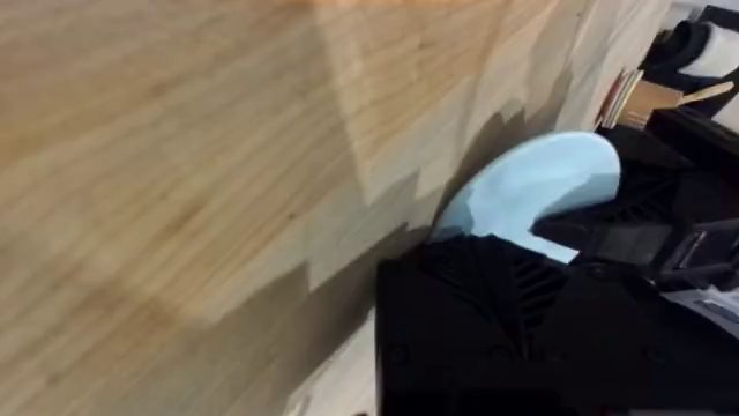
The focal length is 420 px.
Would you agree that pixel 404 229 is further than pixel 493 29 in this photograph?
Yes

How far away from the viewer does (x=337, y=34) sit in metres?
0.083

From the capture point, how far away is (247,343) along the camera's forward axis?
0.109 m

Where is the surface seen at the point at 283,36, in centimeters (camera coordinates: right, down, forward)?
(-1.4, -3.0, 7.2)

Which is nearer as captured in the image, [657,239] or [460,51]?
[460,51]

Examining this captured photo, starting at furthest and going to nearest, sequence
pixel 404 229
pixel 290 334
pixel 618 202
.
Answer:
pixel 618 202, pixel 404 229, pixel 290 334

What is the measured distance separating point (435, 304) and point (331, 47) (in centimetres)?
9.2

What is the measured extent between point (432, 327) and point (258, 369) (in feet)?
0.180

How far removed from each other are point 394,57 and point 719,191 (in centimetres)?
21.2

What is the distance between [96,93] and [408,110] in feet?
0.275

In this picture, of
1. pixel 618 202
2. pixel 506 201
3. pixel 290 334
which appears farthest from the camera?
pixel 618 202

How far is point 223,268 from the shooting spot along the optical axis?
8.8cm

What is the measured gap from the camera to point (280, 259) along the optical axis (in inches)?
4.06

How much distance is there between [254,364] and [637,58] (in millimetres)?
769

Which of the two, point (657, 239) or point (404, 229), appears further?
point (657, 239)

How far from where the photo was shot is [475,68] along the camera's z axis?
14.7 cm

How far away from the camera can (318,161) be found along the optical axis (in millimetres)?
97

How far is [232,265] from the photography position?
3.52 inches

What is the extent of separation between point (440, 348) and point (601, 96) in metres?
0.480

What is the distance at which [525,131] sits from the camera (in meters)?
0.259

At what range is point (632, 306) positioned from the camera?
5.55 inches

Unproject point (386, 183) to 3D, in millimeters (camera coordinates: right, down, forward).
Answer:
(6, -9, 132)

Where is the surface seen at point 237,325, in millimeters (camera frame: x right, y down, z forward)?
(-31, 27, 101)
